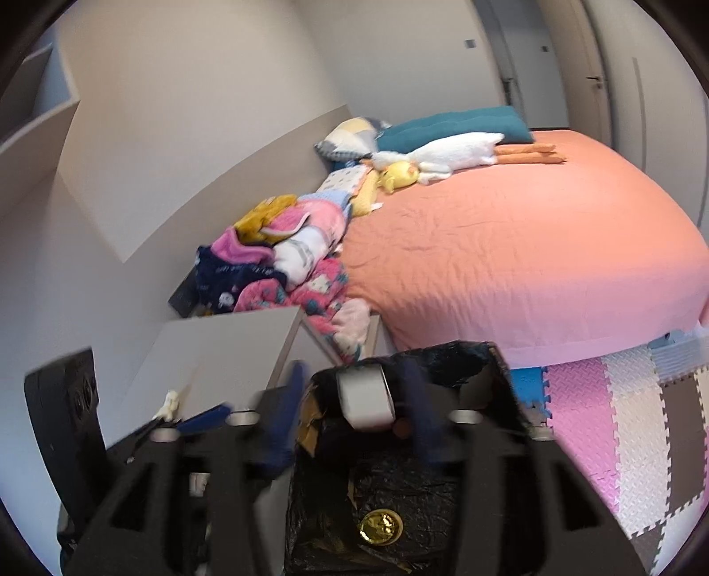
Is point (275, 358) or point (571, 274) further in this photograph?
point (571, 274)

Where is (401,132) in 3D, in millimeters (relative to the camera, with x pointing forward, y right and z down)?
(1562, 306, -1108)

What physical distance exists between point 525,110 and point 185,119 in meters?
3.93

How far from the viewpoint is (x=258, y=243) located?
26.66 inches

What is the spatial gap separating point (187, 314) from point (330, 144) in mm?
1403

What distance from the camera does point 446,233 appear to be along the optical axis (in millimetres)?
917

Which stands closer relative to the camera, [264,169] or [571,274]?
[571,274]

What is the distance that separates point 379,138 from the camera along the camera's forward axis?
5.371 ft

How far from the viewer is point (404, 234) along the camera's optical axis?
1.00m

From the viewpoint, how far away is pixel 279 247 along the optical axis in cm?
80.0

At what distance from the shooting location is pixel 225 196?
89.2 cm

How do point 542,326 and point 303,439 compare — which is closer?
point 303,439

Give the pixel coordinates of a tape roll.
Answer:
(366, 399)

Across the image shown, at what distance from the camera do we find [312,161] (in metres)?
1.51

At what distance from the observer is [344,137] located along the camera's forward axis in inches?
61.94

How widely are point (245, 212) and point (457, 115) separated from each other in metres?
1.53

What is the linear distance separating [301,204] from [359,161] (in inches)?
32.48

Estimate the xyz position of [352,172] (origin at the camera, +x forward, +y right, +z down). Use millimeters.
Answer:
(1480, -15, -738)
